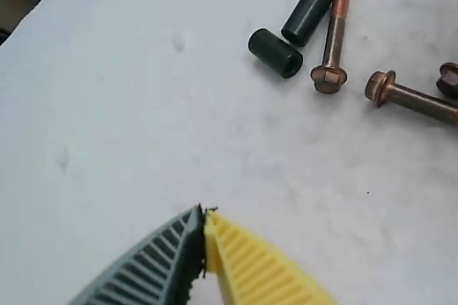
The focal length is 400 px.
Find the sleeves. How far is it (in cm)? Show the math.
Location: (292, 29)
Edge pixels: (295, 7), (319, 22)
Size in the image = √((319 - 295)² + (22 - 7)²) = 28 px
Actual size ≈ 1.8 cm
Depth = focal length · actual size / size in the image = 400 · 1.8 / 28 = 25.7 cm
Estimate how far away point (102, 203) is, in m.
0.334
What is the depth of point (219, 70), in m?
0.304
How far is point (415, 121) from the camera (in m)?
0.215
